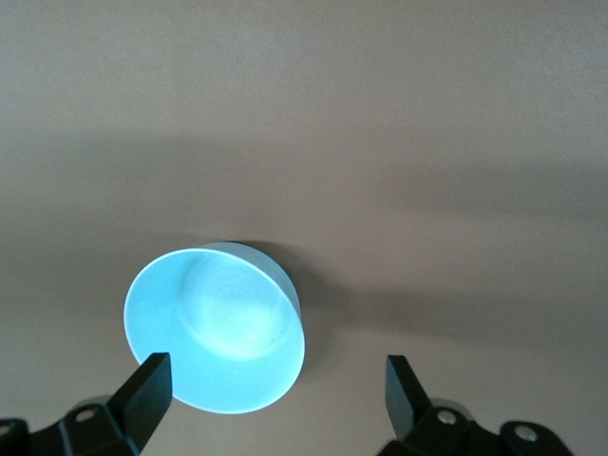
Question: distance from camera to the blue bowl located at x=217, y=328? Roughly is fine. Spell it out.
Answer: Two hundred seventy-eight millimetres

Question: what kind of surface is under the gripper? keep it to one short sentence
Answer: It's a plain, smooth-looking greyish-beige surface.

Question: Please estimate how far the spot at x=105, y=430 lies from the blue bowl located at x=217, y=328. Roughly is fine. Spell it out.
Answer: One hundred eighty millimetres

Question: please estimate depth for the spot at x=535, y=31
Roughly is fine. Spell it out.
Answer: One hundred ninety-one millimetres

Question: Which has the larger distance to the camera, the spot at x=192, y=290 or the spot at x=105, y=430?
Answer: The spot at x=192, y=290

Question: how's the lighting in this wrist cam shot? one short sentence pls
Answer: The lighting is dim and uneven, with soft shadows across the surface.

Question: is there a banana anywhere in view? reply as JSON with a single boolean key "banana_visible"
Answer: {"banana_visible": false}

